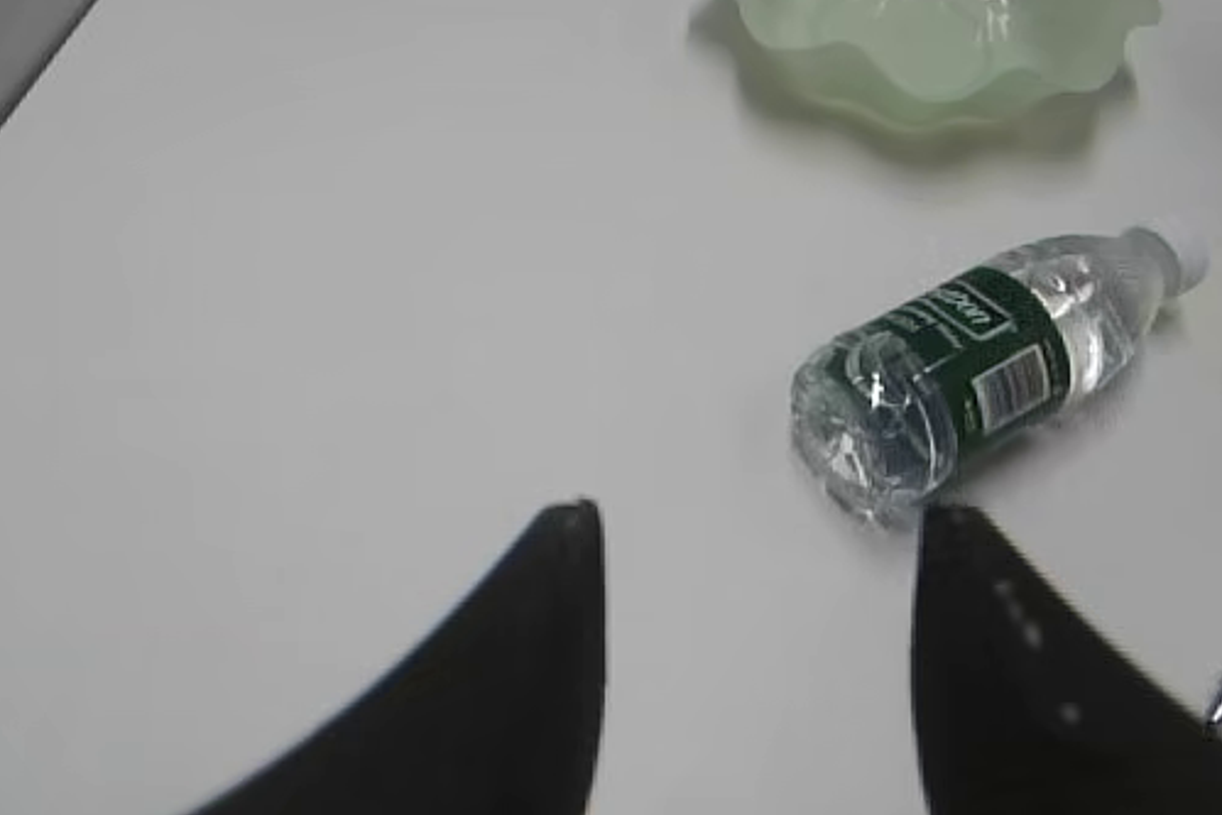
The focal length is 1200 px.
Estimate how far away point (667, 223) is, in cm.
49.2
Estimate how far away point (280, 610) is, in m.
0.36
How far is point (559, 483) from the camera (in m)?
0.40
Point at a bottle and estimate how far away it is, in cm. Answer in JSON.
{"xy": [1007, 346], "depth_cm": 39.3}
